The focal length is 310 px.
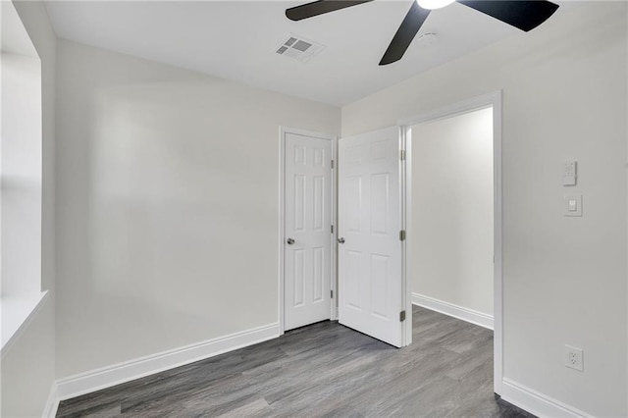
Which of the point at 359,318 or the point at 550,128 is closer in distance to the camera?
the point at 550,128

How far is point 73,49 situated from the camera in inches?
83.1

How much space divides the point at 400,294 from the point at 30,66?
3.01 m

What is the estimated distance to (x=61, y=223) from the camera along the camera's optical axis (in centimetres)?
207

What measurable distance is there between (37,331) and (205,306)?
1168 millimetres

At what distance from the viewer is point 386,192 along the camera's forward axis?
115 inches

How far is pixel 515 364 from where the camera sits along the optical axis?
6.69ft

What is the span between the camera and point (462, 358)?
2617mm

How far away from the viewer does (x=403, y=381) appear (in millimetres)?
2291

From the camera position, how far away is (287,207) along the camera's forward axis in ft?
10.4

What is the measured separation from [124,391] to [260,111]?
2518mm

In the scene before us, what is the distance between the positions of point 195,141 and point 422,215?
2928mm

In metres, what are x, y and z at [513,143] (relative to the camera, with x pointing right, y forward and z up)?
(1.33, 2.05, 0.44)

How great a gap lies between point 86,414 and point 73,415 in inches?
3.1

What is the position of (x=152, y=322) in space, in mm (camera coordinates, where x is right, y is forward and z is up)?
(-1266, 2404, -889)

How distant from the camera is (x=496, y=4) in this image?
4.18 feet

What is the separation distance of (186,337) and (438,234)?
9.96 ft

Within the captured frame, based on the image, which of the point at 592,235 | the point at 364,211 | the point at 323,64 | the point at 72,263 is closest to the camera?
the point at 592,235

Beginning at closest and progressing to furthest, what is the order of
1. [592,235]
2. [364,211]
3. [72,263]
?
[592,235]
[72,263]
[364,211]

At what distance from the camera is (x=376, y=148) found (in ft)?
9.89

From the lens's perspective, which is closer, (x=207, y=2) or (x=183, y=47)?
(x=207, y=2)

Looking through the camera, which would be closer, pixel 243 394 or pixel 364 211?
pixel 243 394

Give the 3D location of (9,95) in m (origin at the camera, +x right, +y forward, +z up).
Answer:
(-1.59, 1.60, 0.59)
